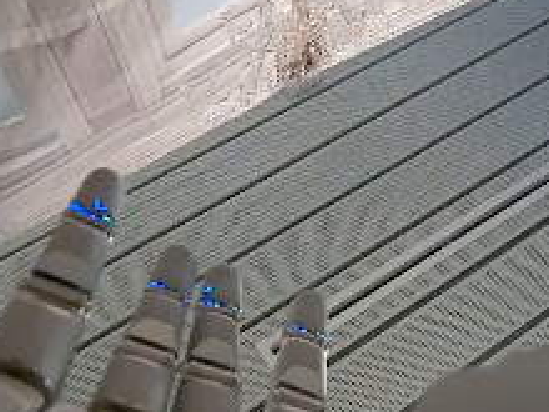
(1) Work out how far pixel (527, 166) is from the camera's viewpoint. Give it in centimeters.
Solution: 167.2 cm.
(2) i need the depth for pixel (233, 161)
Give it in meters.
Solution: 1.796 m.
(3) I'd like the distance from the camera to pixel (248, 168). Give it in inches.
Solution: 69.7 in.
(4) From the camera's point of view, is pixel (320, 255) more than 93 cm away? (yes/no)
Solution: Yes.
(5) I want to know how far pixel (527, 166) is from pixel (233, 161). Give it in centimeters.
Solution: 88.1 cm.
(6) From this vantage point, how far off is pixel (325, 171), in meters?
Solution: 1.728 m.
